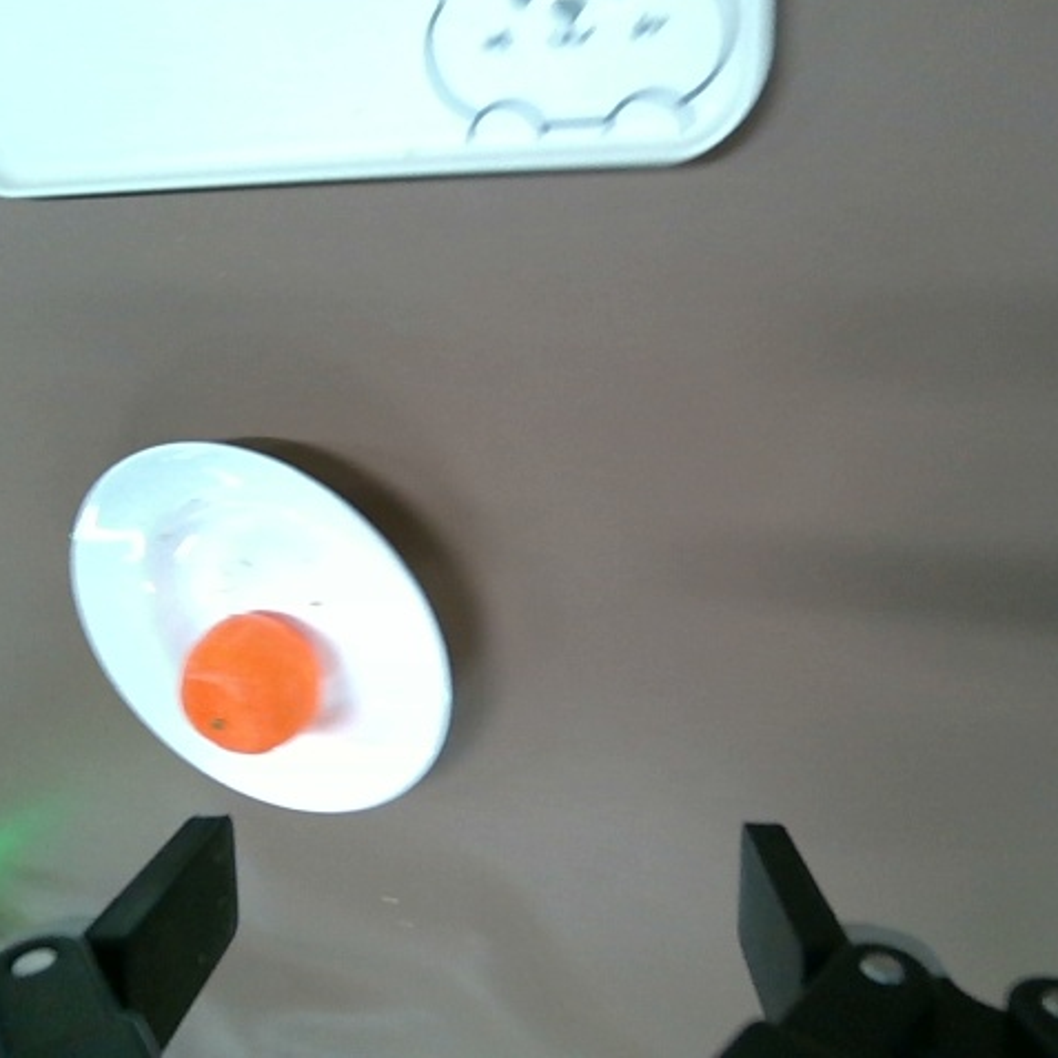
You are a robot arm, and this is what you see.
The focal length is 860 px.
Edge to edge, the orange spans three inches.
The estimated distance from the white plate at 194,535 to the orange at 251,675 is three inches.
